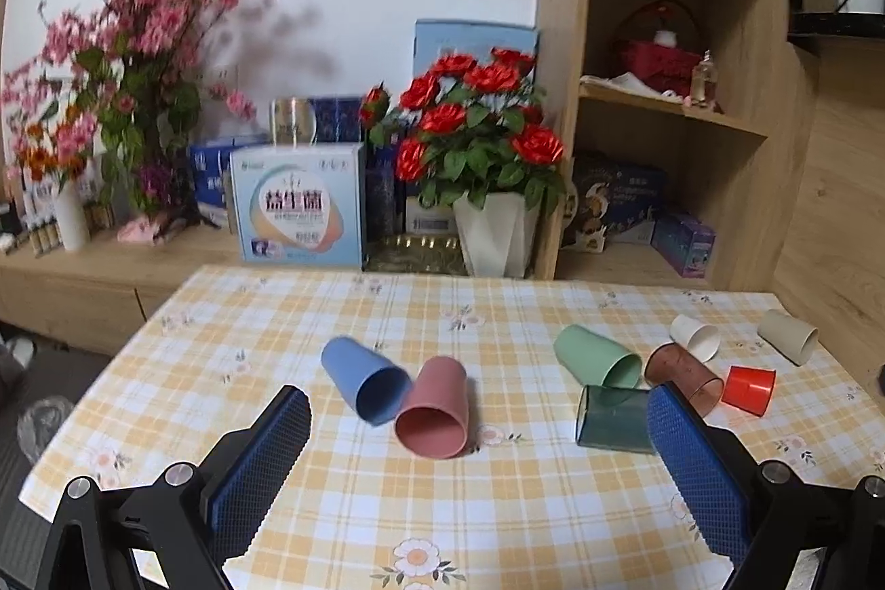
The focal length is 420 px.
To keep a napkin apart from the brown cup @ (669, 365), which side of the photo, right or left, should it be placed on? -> left
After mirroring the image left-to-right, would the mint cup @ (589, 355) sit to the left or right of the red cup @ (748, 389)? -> right
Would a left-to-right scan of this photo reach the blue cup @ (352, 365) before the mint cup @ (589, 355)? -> yes
